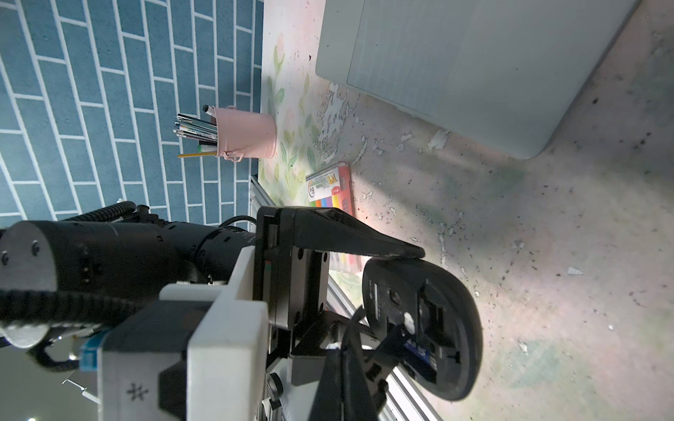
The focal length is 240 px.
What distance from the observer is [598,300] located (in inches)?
5.53

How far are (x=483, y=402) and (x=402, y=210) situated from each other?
170 mm

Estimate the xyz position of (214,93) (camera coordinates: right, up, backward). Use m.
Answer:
(-0.288, 0.257, -0.584)

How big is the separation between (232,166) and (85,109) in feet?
0.95

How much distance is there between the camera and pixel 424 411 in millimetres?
249

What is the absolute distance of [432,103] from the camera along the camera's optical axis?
213 mm

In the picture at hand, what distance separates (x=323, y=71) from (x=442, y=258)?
283 mm

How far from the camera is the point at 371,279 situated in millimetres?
159

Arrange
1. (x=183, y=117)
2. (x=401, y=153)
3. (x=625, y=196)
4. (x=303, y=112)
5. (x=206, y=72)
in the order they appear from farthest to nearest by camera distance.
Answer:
(x=206, y=72) → (x=183, y=117) → (x=303, y=112) → (x=401, y=153) → (x=625, y=196)

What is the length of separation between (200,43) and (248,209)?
1.304ft

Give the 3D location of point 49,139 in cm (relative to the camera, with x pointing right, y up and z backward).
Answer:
(-55.7, 12.8, -47.7)

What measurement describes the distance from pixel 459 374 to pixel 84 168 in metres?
0.74

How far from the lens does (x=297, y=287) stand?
0.502ft

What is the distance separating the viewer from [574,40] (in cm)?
14.3

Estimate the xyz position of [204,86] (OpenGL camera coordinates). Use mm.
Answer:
(-305, 265, -569)

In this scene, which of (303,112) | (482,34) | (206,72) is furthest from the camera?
(206,72)

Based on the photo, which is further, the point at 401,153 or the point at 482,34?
the point at 401,153

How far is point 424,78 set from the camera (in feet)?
0.71

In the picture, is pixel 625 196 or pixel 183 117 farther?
pixel 183 117

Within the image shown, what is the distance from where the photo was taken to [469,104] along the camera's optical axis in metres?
0.19

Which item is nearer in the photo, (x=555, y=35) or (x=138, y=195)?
(x=555, y=35)

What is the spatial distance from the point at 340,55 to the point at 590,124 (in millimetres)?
263

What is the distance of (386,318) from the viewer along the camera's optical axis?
150 millimetres
